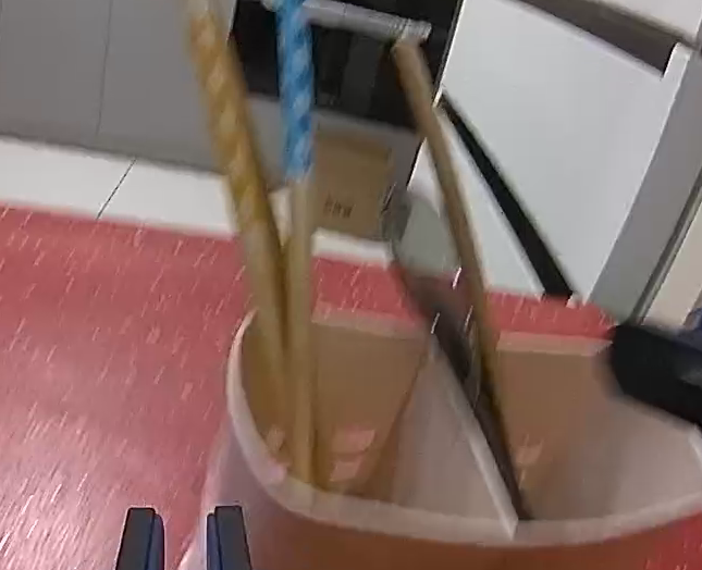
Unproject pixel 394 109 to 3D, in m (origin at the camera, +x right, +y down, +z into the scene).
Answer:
(0.137, -0.496, 1.873)

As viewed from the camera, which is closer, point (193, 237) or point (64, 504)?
point (64, 504)

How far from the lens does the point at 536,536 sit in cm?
15.2

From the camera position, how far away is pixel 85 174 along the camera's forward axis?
5.843 ft

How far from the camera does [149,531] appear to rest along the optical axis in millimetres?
102

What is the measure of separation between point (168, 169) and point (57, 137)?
0.357m

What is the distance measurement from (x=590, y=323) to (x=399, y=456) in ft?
1.299

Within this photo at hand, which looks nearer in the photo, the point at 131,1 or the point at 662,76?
the point at 662,76

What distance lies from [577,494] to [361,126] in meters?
1.730

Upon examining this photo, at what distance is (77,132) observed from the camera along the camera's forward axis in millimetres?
1859

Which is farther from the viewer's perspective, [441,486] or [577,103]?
[577,103]

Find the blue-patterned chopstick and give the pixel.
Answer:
(292, 70)

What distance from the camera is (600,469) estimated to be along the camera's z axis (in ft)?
0.783

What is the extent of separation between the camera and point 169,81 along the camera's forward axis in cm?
180.3

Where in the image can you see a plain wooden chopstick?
[460, 226]

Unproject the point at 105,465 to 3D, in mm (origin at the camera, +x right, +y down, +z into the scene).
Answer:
(-112, 83, 286)

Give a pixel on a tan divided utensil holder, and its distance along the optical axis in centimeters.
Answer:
(452, 537), 14.5 centimeters

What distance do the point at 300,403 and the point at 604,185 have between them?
0.551m

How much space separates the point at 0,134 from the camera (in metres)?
1.838

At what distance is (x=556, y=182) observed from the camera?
29.83 inches
